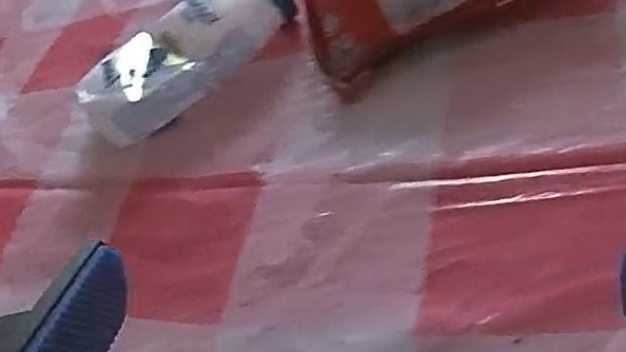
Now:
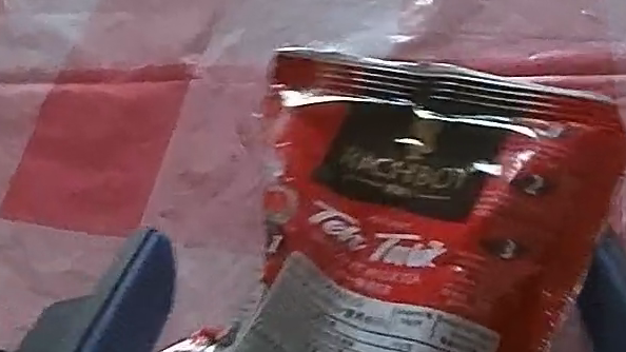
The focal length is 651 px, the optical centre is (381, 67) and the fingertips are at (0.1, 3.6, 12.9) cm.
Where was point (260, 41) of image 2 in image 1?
[321, 149]
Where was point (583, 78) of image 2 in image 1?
[608, 167]
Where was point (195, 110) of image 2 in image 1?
[266, 212]
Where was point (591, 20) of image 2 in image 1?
[614, 114]
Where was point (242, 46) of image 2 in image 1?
[306, 154]
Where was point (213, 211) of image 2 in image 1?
[288, 299]
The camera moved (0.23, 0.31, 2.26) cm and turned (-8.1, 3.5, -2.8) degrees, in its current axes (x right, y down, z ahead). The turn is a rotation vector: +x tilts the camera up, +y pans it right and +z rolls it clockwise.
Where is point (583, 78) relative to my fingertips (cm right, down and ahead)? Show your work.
In image 1: (608, 167)
Lens distortion: too large to triangulate
Depth by eye ≈ 15.0 cm
Right of the camera ≈ 4.8 cm
Down from the camera ≈ 0.3 cm
From the fingertips = (right, down, depth) - fingertips = (4.8, 0.3, 15.0) - (0.1, 3.6, 12.9) = (4.7, -3.3, 2.1) cm
Between the fingers? no
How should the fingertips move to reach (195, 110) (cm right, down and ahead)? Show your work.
In image 1: (266, 212)
Lens distortion: small
Without the rotation = (266, 212) rotated by (8.1, -3.5, 2.8) degrees = (223, 112)
Parallax in x = 223 - 195 = 28 px
Pixels from centre = 223 - 381 = -158 px
Depth = (focal length × move right - pixels from centre × move ahead) / parallax = (651 × 0.23 - (-158) × 2.26) / 28 = (149.73 - (-357.08)) / 28 = 506.81 / 28 = 18.1 cm
Right of the camera = (x - centre x) × depth / focal length = (195 - 381) × 18.1 / 651 = -5.2 cm
Down from the camera = (y - centre y) × depth / focal length = (110 - 67) × 18.1 / 651 = 1.2 cm
From the fingertips = (right, down, depth) - fingertips = (-5.2, 1.2, 18.1) - (0.1, 3.6, 12.9) = (-5.3, -2.4, 5.2) cm
Between the fingers? no
